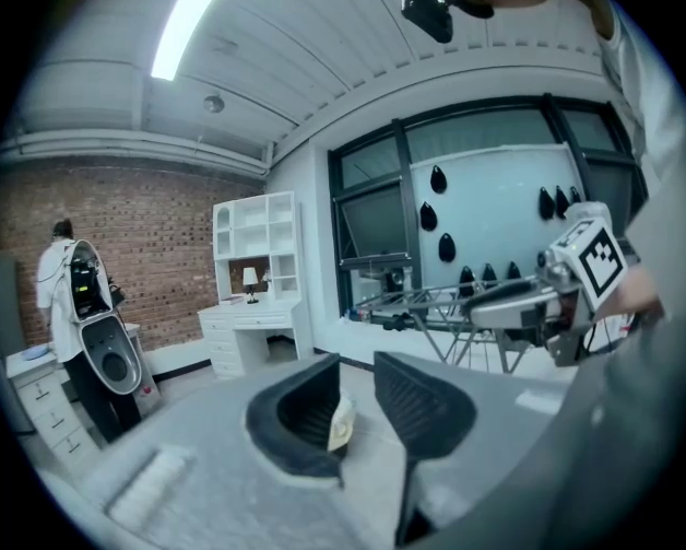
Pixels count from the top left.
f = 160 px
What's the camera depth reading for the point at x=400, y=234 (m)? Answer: 1.62
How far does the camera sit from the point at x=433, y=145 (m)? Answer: 1.22
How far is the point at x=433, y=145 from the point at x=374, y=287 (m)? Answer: 1.64
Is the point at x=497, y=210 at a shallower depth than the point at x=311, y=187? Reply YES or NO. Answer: YES
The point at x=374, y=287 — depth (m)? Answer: 1.90
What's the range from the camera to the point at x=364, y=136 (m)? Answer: 1.52
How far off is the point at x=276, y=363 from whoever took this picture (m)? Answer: 1.69
